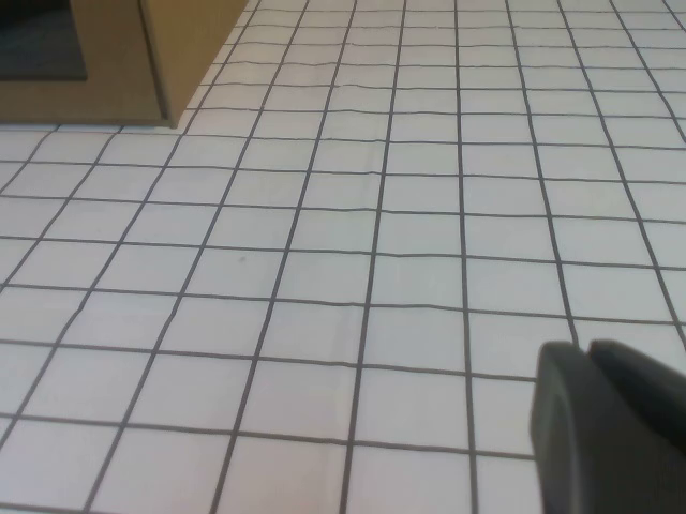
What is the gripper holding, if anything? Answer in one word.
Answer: Nothing
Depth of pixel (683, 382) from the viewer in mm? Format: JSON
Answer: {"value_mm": 95}
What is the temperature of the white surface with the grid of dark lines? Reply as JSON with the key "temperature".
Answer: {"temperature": "can't tell from the photo"}
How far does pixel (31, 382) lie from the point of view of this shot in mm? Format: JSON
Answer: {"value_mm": 291}
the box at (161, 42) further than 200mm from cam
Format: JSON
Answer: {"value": true}
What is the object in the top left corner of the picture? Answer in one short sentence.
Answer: It is a tan, box-like object with a dark panel or opening in its front.
